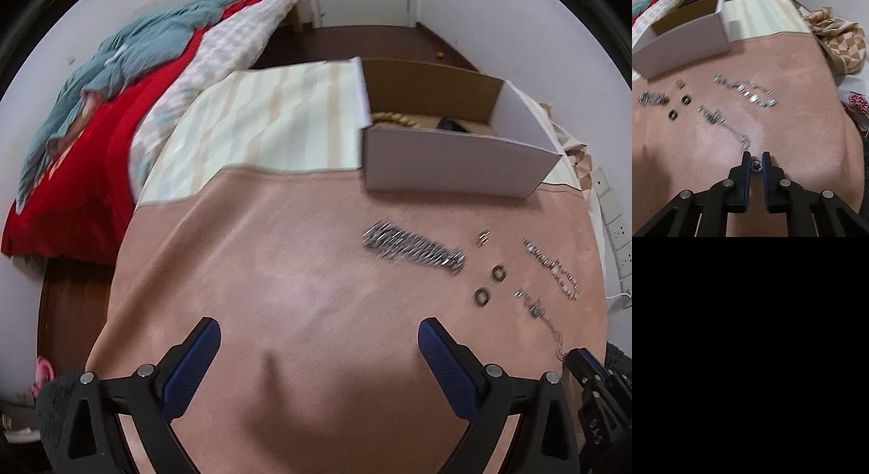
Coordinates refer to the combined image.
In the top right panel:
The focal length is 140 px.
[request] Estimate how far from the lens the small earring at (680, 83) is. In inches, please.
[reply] 7.3 inches
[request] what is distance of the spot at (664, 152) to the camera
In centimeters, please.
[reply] 14.8 centimeters
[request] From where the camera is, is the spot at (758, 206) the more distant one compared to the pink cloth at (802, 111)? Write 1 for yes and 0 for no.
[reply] 0
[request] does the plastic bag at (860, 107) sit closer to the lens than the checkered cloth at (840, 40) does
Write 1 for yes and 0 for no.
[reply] 1
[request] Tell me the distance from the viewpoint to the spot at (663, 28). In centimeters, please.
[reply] 21.5 centimeters
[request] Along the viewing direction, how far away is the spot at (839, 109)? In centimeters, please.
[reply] 13.9 centimeters
